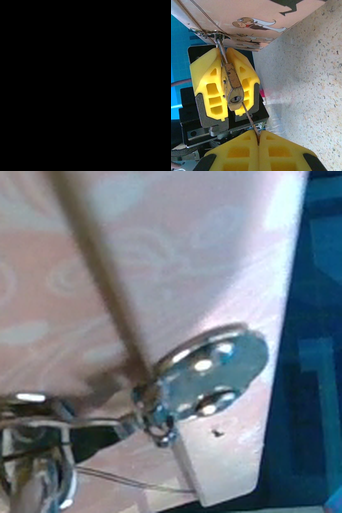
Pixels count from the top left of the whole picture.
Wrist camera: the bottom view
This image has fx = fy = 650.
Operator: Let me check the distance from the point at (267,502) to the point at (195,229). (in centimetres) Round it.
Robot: Approximately 66 cm.
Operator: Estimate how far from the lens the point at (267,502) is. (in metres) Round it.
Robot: I'd estimate 0.69 m.
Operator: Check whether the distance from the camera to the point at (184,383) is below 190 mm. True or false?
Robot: true
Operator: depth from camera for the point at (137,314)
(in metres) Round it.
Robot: I'd estimate 0.07 m.
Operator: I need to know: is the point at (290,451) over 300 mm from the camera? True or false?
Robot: true
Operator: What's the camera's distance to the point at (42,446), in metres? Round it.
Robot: Around 0.08 m.
